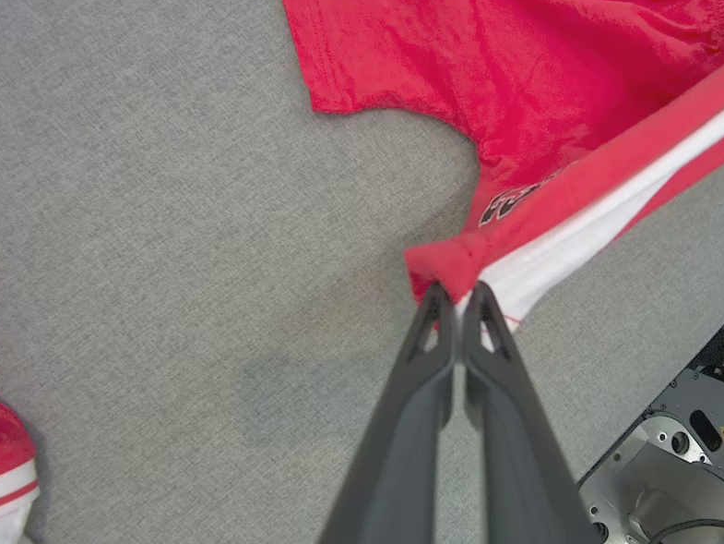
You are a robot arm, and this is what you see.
Q: depth of point (x=661, y=17)
[a] 0.590 m [b] 0.931 m [c] 0.374 m [d] 0.237 m
A: [d] 0.237 m
Q: depth of point (x=692, y=378)
[a] 0.395 m [b] 0.122 m [c] 0.712 m [d] 0.219 m
A: [a] 0.395 m
Q: depth of point (x=107, y=304)
[a] 0.437 m [b] 1.362 m [c] 0.248 m [d] 0.772 m
A: [c] 0.248 m
Q: depth of point (x=152, y=176)
[a] 0.035 m [b] 0.130 m [c] 0.251 m [d] 0.068 m
A: [c] 0.251 m
Q: depth of point (x=213, y=117)
[a] 0.174 m [b] 0.253 m
A: [b] 0.253 m
Q: depth of point (x=498, y=0)
[a] 0.530 m [b] 0.253 m
A: [b] 0.253 m
Q: What's the range from the camera to point (x=521, y=112)?
[a] 0.159 m [b] 0.253 m
A: [b] 0.253 m
Q: Length of the straight line joining point (x=107, y=304) and point (x=498, y=0)?
[a] 0.471 m [b] 0.272 m
A: [b] 0.272 m
